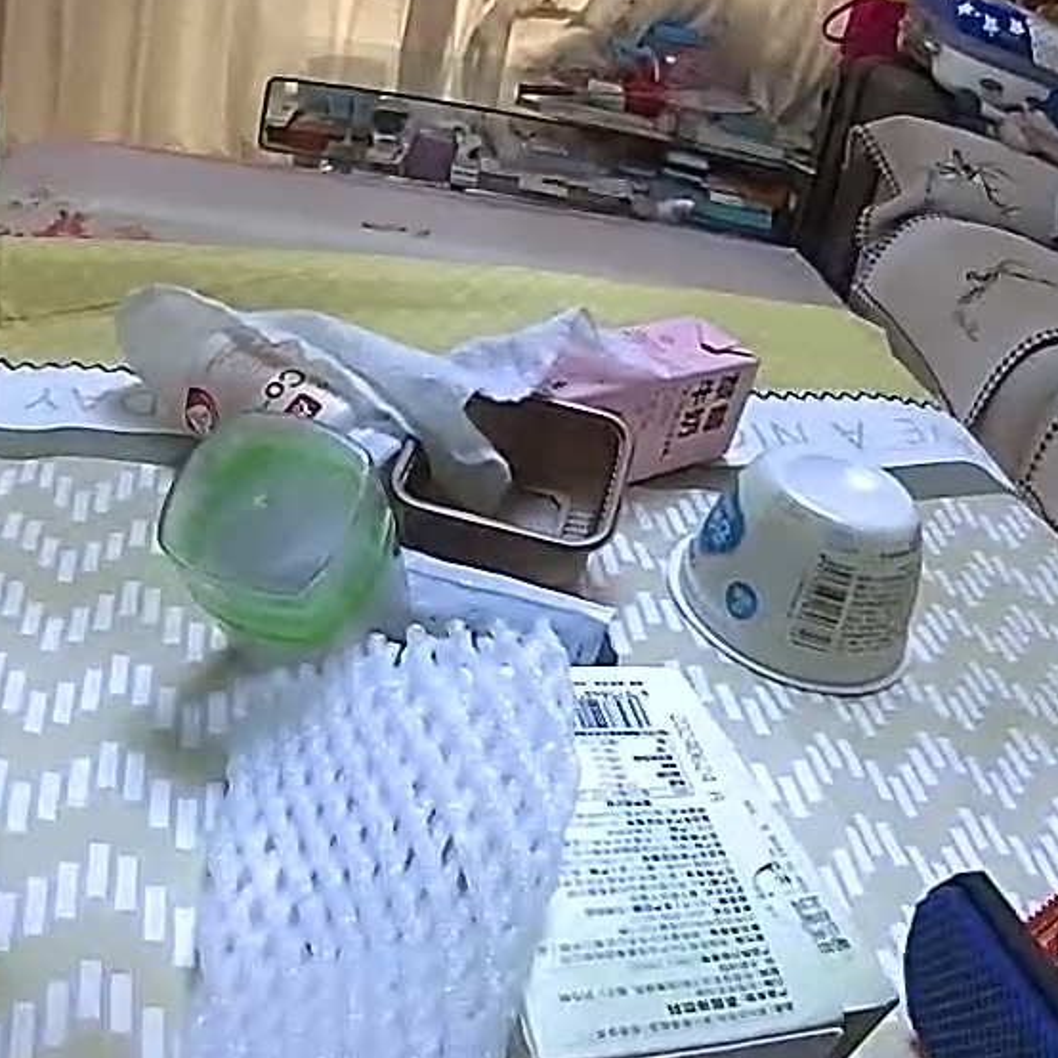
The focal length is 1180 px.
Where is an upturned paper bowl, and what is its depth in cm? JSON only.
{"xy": [803, 550], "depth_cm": 37.5}
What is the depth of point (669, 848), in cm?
27.3
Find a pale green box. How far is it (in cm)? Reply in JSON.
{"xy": [673, 904], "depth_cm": 25.9}
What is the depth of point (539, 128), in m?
2.716
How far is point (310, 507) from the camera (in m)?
0.300
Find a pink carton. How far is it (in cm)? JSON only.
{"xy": [673, 396], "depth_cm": 45.6}
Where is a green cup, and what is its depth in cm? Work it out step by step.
Location: (275, 531)
Edges: (247, 412), (307, 653)
Size in pixels = √((307 − 247)² + (653 − 412)²) = 248 px
True size ≈ 6.5 cm
Depth = focal length × true size / size in pixels = 1180 × 6.5 / 248 = 30.9 cm
